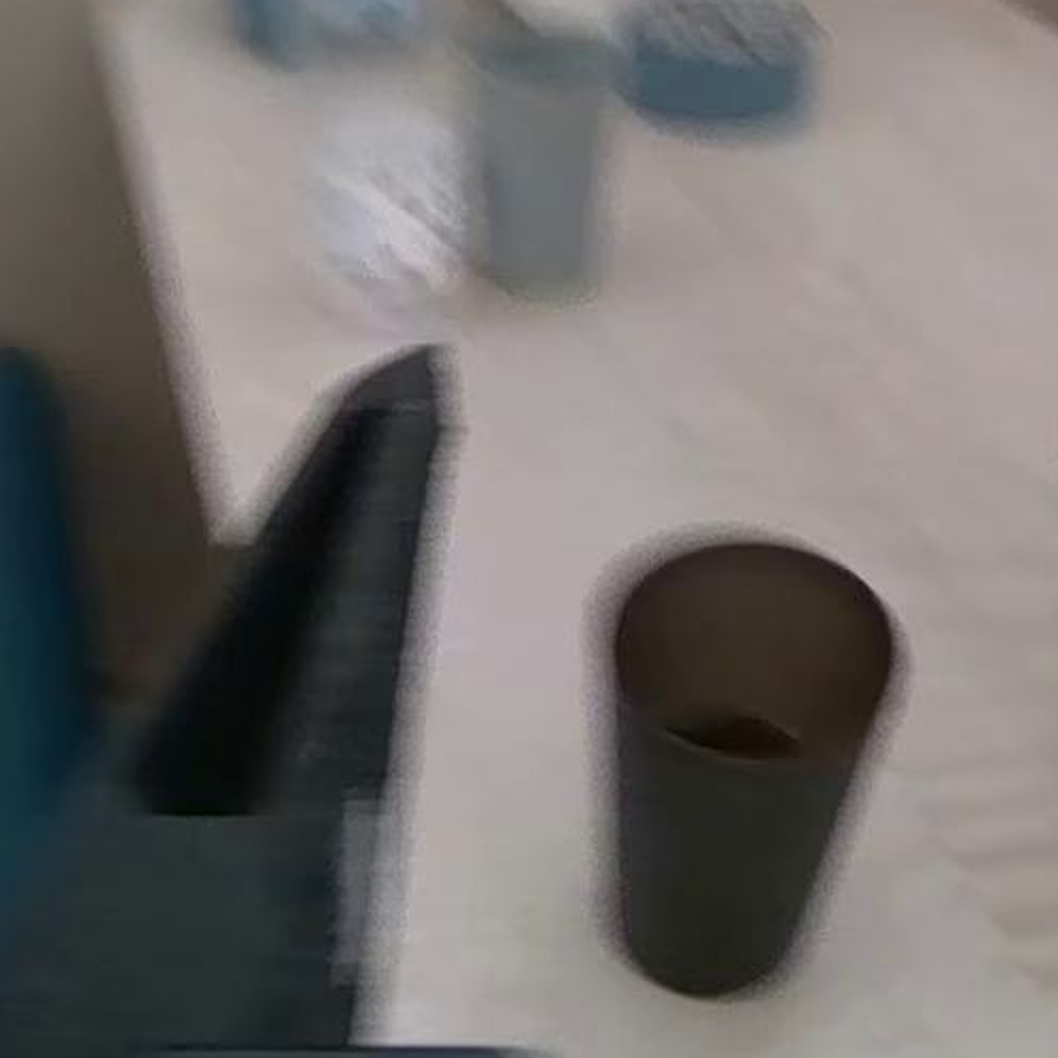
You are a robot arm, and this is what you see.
Operator: Measure the cup near (739,765) for me, longest side. Use cm. A rough figure will do. Digits only.
Robot: 12
Operator: Give your best guess for how wide the cup near (739,765) is. Use cm. A rough figure will do. Digits only.
Robot: 6
Operator: From this vantage point, how far off is the cup near (739,765) in cm? A rough figure will do. Digits only.
Robot: 32
